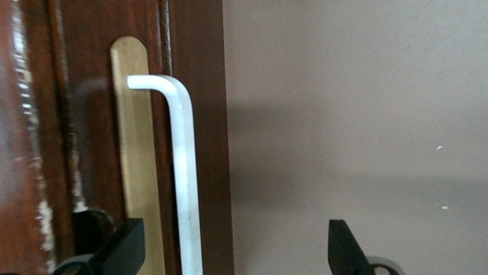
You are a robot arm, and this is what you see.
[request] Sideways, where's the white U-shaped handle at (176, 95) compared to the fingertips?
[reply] 0.029 m to the left
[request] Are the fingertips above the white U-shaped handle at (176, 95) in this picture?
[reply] no
